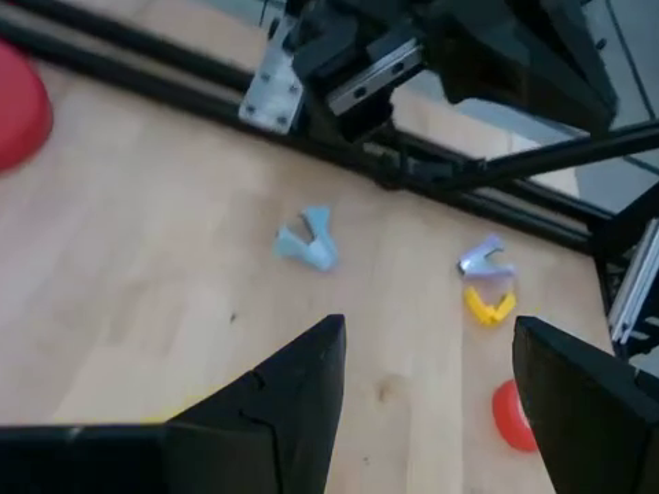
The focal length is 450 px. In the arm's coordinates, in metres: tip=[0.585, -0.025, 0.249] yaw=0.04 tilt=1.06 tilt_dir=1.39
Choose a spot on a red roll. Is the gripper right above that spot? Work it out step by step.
Red roll: at (511, 415)
Going straight down, the gripper lands: below the image
Error right in the image ≈ 0.188 m
Error up in the image ≈ 0.070 m
Image right, in the arm's axes = (cos(yaw), sin(yaw)) = (cos(0.04), sin(0.04)) = (0.999, 0.040)
Image up, in the arm's axes = (-sin(yaw), cos(yaw)) = (-0.040, 0.999)
Move = error right × image right + error up × image up = 0.188 × (0.999, 0.040) + 0.070 × (-0.040, 0.999) = (0.185, 0.077) m
New position = tip + move = (0.585, -0.025) + (0.185, 0.077) = (0.770, 0.052) m
Distance to move = √(0.185² + 0.077²) = 0.200 m
Lined up (within 0.02 m)? 0.200 ≥ 0.02, so no
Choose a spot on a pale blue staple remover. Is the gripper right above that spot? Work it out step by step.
Pale blue staple remover: at (308, 240)
Going straight down, the gripper lands: below the image
Error right in the image ≈ 0.003 m
Error up in the image ≈ 0.206 m
Image right, in the arm's axes = (cos(yaw), sin(yaw)) = (cos(0.04), sin(0.04)) = (0.999, 0.040)
Image up, in the arm's axes = (-sin(yaw), cos(yaw)) = (-0.040, 0.999)
Move = error right × image right + error up × image up = 0.003 × (0.999, 0.040) + 0.206 × (-0.040, 0.999) = (-0.005, 0.206) m
New position = tip + move = (0.585, -0.025) + (-0.005, 0.206) = (0.580, 0.181) m
Distance to move = √((-0.005)² + 0.206²) = 0.206 m
Lined up (within 0.02 m)? 0.206 ≥ 0.02, so no
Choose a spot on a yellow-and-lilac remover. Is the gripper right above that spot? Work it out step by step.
Yellow-and-lilac remover: at (492, 310)
Going straight down, the gripper lands: below the image
Error right in the image ≈ 0.184 m
Error up in the image ≈ 0.167 m
Image right, in the arm's axes = (cos(yaw), sin(yaw)) = (cos(0.04), sin(0.04)) = (0.999, 0.040)
Image up, in the arm's axes = (-sin(yaw), cos(yaw)) = (-0.040, 0.999)
Move = error right × image right + error up × image up = 0.184 × (0.999, 0.040) + 0.167 × (-0.040, 0.999) = (0.177, 0.174) m
New position = tip + move = (0.585, -0.025) + (0.177, 0.174) = (0.762, 0.149) m
Distance to move = √(0.177² + 0.174²) = 0.248 m
Lined up (within 0.02 m)? 0.248 ≥ 0.02, so no
